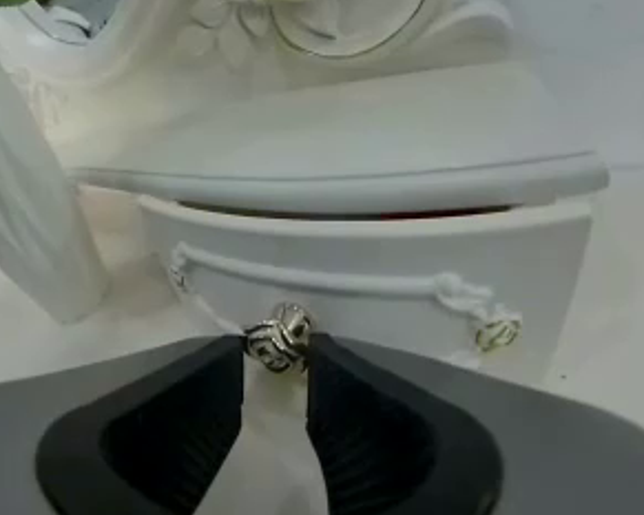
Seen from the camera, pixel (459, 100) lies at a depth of 138 millimeters.
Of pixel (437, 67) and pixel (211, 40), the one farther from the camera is pixel (211, 40).
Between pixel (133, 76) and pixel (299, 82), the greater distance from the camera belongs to pixel (133, 76).
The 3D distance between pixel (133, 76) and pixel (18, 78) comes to 289 millimeters.
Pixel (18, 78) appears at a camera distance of 322 millimeters.
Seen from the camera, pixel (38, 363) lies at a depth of 186 millimeters.
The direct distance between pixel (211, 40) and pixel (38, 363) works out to 272 millimeters.
